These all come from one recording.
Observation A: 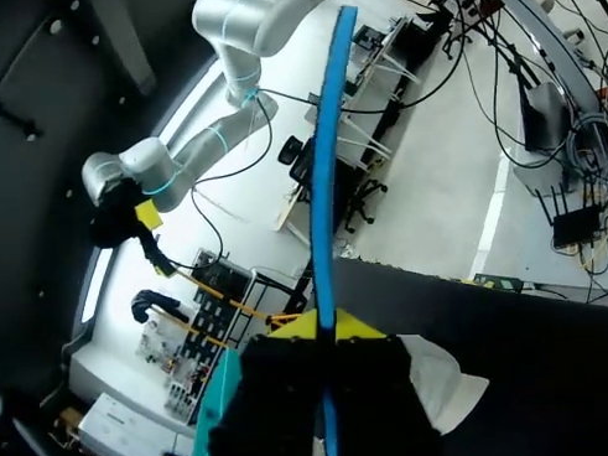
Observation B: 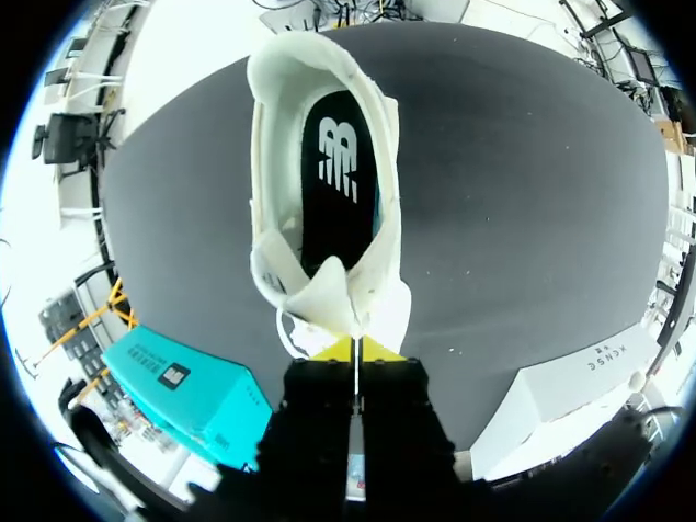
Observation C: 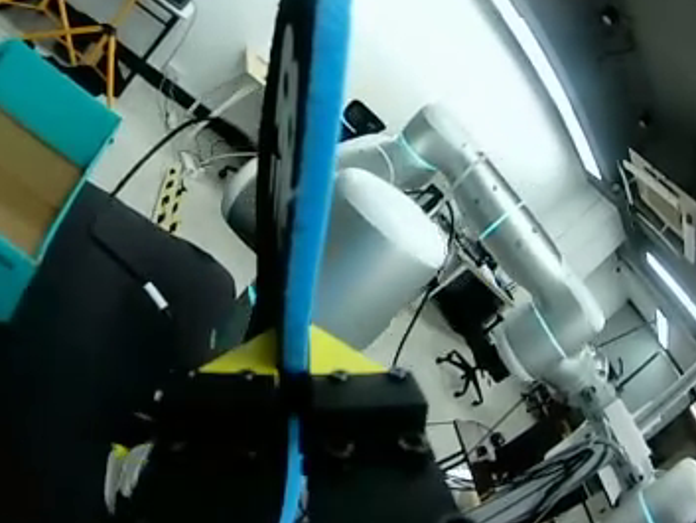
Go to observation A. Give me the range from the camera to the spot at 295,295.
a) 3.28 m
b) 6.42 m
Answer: a
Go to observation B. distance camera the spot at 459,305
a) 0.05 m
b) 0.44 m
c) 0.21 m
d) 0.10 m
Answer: c
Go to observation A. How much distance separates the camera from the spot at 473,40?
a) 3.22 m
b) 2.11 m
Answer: b
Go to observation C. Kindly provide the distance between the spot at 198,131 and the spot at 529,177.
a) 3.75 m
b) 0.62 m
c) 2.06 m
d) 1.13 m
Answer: a
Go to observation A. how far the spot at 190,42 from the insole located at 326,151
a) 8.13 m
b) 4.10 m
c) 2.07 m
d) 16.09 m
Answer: b
